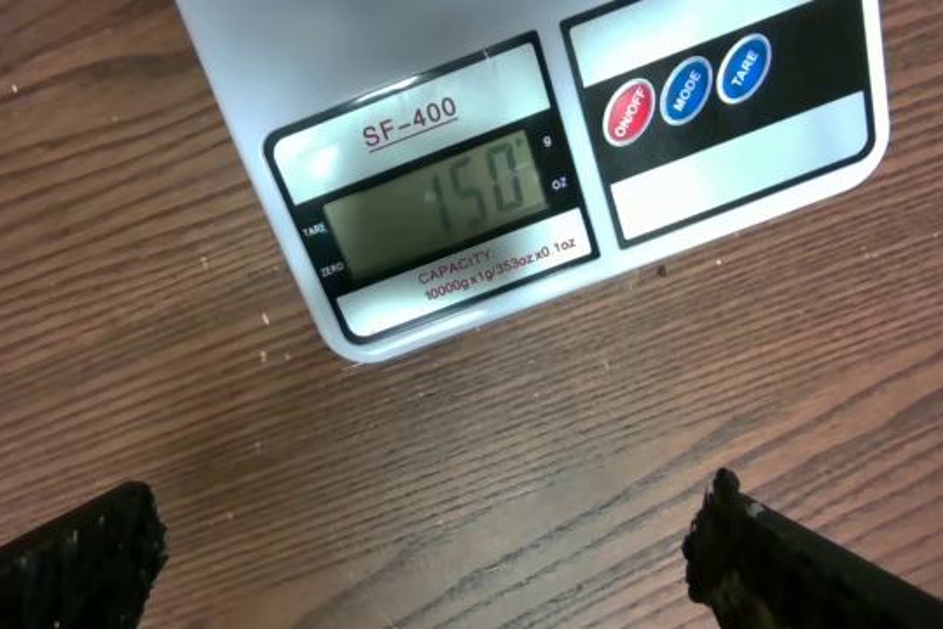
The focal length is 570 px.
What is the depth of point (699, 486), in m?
0.174
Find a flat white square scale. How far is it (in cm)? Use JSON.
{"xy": [400, 51], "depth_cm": 12.8}
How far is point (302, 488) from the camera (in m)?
0.170
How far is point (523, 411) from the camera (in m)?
0.168
